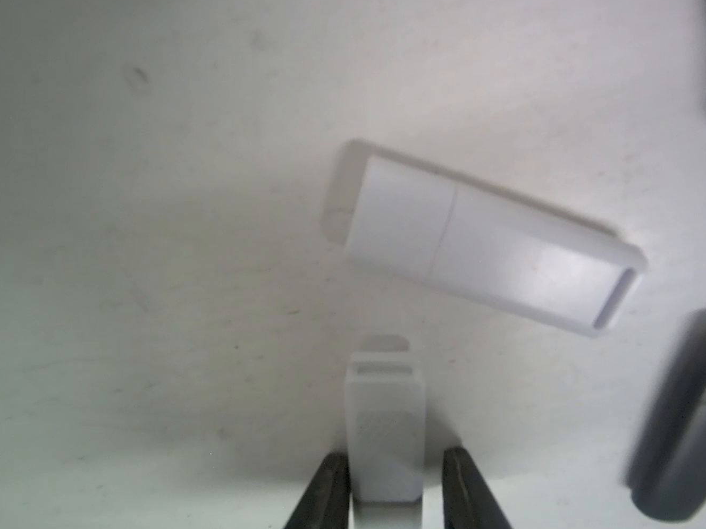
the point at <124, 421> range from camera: 97 millimetres
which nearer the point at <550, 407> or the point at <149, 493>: the point at <550, 407>
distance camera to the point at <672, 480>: 76 millimetres
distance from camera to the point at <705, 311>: 65 millimetres
